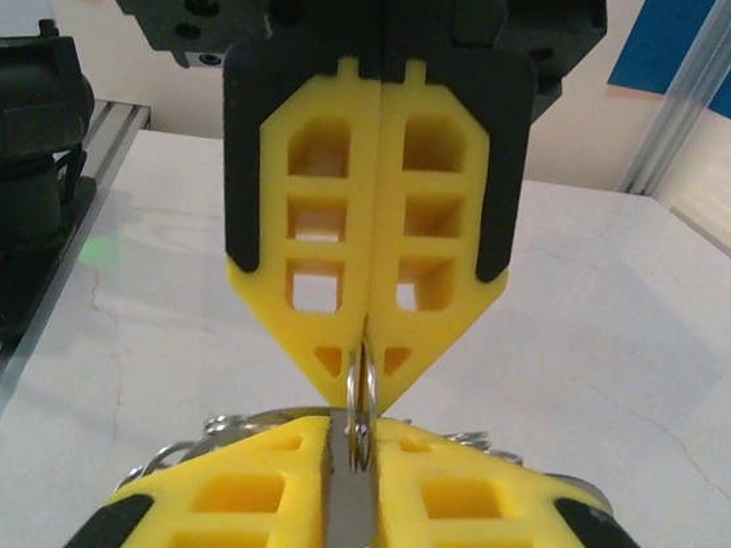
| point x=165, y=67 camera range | 59.1 cm. |
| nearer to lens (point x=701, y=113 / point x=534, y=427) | Point x=534, y=427. |
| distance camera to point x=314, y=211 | 9.2 cm. |
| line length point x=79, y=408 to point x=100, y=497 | 5.5 cm. |
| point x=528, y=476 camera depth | 7.1 cm. |
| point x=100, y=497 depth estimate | 23.4 cm. |
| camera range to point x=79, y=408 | 26.7 cm. |
